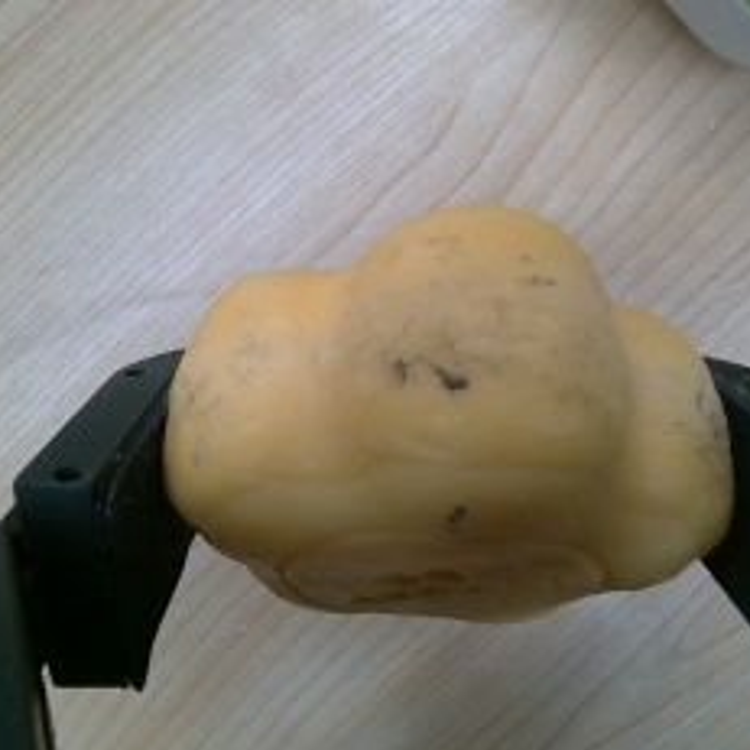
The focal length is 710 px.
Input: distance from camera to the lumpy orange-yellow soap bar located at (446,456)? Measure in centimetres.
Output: Approximately 6.3cm.
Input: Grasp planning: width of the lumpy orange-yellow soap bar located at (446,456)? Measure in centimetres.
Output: Somewhere near 6.4cm.
